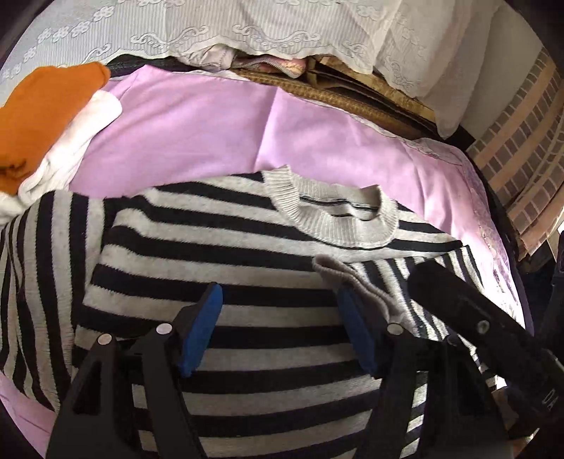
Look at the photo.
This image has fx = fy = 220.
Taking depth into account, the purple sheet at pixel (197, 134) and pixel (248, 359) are 226 mm apart.
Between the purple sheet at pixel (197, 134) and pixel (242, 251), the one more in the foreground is pixel (242, 251).
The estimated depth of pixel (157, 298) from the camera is 110 mm.
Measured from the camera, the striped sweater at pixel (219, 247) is 146 mm away.
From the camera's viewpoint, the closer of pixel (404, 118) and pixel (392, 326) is pixel (392, 326).
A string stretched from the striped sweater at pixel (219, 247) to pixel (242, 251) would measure 17 mm.
